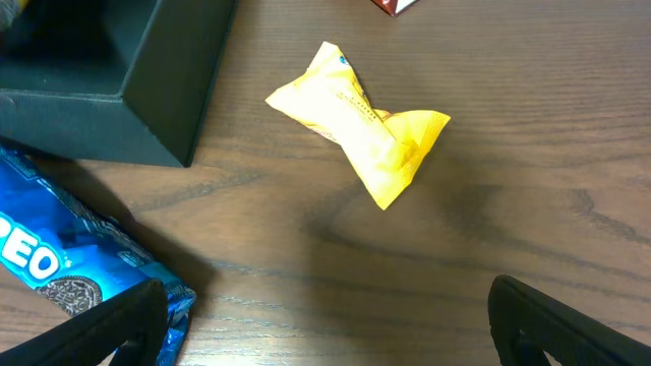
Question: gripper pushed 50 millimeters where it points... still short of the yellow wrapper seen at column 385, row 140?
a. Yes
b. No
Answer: a

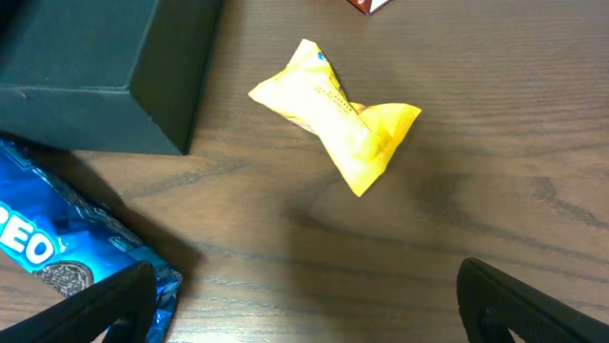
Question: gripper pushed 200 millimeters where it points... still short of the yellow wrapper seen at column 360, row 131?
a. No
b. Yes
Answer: a

